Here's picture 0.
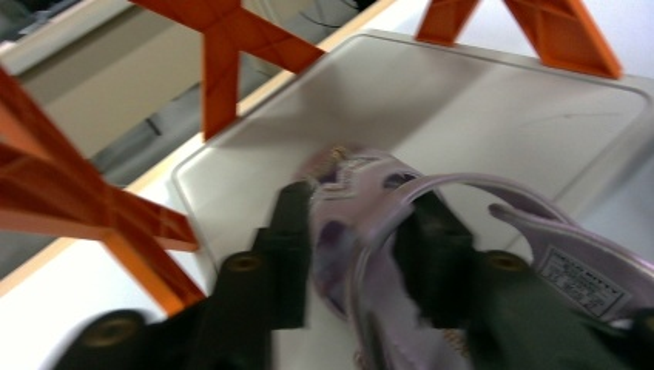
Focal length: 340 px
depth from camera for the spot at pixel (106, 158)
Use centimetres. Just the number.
208.4
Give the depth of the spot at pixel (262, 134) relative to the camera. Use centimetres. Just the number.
28.2
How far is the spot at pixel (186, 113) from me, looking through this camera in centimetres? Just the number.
214.6
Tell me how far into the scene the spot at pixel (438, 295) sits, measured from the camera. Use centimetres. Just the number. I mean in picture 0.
7.7
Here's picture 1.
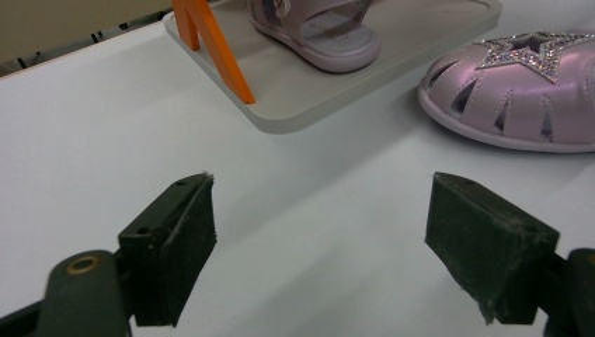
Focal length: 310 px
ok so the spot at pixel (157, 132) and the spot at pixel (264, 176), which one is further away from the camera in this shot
spot at pixel (157, 132)
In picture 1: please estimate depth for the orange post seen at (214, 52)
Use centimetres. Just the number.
20.8
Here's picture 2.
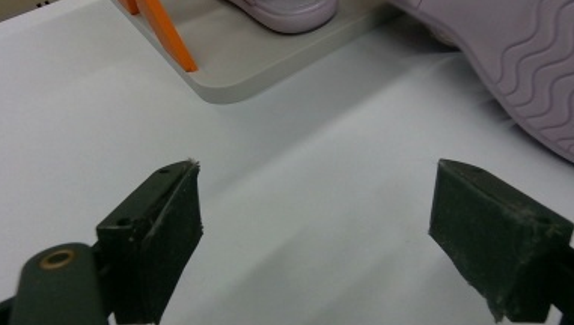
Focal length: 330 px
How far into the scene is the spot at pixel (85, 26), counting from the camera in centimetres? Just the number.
28.0
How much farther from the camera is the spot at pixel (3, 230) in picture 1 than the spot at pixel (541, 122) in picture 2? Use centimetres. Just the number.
3.0
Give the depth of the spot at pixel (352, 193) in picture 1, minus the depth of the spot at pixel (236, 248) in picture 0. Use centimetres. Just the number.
-4.1
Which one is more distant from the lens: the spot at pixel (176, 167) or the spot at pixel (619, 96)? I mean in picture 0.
spot at pixel (176, 167)
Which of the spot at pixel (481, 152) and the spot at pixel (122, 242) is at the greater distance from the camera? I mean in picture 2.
spot at pixel (481, 152)
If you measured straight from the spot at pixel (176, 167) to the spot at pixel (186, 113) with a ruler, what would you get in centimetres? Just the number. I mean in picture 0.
205.2
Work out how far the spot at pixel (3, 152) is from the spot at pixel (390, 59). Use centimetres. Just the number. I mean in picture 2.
23.6
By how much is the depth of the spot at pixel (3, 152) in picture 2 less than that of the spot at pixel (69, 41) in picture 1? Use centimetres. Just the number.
143.1
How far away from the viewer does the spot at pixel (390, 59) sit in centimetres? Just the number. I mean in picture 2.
20.0
